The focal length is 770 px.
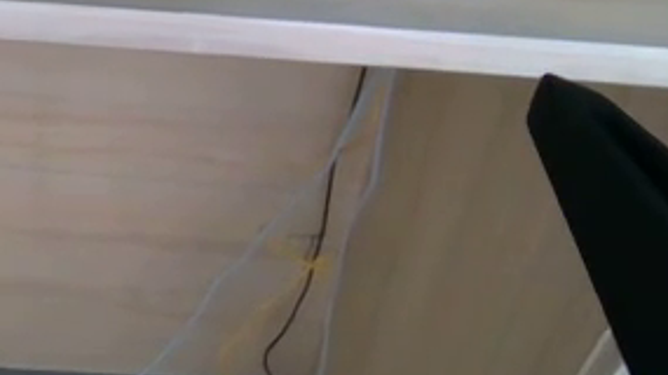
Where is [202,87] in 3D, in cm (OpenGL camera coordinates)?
(-15.1, 11.2, -84.8)

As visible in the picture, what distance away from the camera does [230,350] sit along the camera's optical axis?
113.8 centimetres

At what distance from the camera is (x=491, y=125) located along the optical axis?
64.3 cm

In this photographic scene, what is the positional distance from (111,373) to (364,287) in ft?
1.507

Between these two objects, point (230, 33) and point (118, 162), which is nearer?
point (230, 33)

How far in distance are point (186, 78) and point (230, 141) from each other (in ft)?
0.336

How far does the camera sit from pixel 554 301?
0.551 m

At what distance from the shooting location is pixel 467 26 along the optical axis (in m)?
0.323

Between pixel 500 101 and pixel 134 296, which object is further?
pixel 134 296

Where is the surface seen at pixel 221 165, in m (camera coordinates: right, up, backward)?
(-0.140, 0.026, -0.923)

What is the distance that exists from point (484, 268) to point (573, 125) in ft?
1.756

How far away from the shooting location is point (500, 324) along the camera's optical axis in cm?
62.4

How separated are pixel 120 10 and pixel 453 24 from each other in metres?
0.136

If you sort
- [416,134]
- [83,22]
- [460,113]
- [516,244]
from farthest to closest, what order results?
[416,134]
[460,113]
[516,244]
[83,22]

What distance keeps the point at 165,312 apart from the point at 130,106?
35.4 cm

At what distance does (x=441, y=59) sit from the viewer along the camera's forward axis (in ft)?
1.052

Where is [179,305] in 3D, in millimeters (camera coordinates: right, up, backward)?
(-222, -169, -1072)

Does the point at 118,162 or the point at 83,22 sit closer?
the point at 83,22

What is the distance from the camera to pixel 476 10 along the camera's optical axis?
1.103ft

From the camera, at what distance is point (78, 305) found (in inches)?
41.49

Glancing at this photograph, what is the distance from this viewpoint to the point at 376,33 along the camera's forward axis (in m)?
0.311

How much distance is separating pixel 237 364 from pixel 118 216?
0.332 metres

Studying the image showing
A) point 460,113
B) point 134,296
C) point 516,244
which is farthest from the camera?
point 134,296
